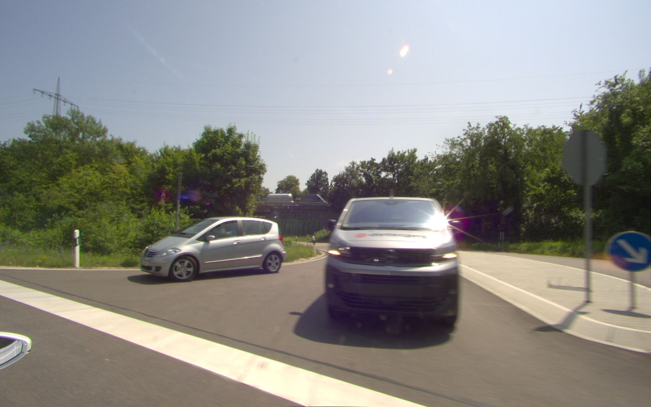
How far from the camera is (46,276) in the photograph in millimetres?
8177

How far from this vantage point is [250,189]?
22.7m

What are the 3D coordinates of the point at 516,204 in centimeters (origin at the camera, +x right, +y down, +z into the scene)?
(1706, -42, 2982)

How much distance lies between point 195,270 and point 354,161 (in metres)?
48.4

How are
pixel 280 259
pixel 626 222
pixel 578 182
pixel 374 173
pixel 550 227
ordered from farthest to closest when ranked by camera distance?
pixel 374 173, pixel 550 227, pixel 626 222, pixel 280 259, pixel 578 182

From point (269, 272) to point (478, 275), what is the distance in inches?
229

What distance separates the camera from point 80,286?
714 cm

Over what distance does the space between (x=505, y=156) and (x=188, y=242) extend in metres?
30.5

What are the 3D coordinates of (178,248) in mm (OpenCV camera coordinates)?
(-3504, 884, 7906)

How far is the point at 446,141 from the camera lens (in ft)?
140

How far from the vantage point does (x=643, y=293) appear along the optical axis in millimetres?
6609

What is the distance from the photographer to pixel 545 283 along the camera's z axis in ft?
25.3

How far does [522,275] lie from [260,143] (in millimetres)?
19335

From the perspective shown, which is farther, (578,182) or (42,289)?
(42,289)

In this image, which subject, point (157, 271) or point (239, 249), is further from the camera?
point (239, 249)

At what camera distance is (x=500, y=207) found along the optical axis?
33.0 metres

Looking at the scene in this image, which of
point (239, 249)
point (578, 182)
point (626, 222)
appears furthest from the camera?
point (626, 222)

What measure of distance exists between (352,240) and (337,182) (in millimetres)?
51120

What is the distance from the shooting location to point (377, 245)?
4.28 meters

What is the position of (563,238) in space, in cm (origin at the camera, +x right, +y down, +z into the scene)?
(1886, 218, 2649)

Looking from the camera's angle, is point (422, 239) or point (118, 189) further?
point (118, 189)

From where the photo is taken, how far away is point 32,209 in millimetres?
21800

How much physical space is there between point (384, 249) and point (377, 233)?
0.49 m
